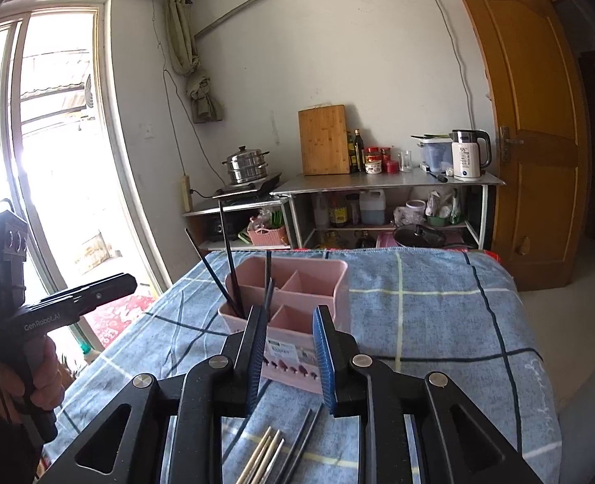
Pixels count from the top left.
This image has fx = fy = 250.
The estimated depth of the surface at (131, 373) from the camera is 0.3 metres.
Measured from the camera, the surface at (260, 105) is 1.5 metres away.
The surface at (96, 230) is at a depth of 3.0 metres.
